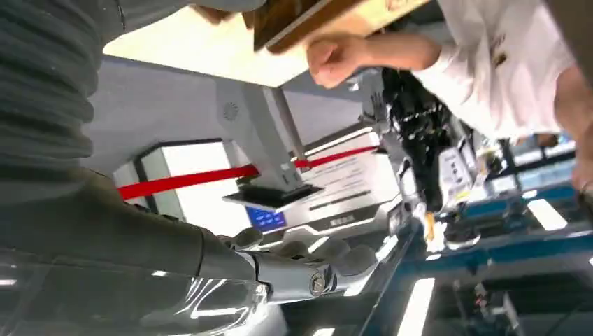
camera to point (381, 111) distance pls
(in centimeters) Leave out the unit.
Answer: 193
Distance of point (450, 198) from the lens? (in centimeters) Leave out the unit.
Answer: 188
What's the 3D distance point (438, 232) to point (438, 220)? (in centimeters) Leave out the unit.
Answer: 9
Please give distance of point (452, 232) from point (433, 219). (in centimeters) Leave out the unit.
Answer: 18
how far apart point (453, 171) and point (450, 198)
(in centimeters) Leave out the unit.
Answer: 17
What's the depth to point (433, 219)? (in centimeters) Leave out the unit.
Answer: 199
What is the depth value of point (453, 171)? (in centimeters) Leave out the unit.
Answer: 190
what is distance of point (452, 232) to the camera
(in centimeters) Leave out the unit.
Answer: 203
